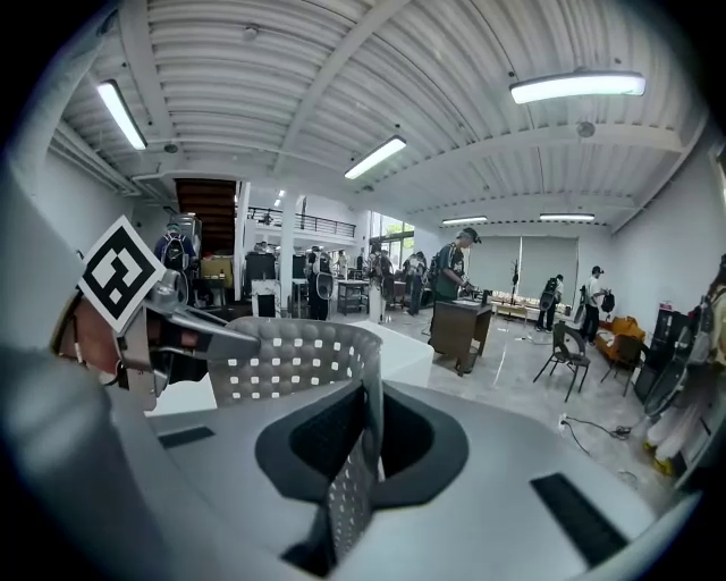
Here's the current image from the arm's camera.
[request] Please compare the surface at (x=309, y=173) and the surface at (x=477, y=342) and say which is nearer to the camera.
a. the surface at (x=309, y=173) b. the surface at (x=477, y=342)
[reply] b
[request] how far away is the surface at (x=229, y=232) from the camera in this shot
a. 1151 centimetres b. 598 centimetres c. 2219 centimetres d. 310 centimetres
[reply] d
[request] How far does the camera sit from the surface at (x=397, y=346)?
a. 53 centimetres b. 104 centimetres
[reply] b
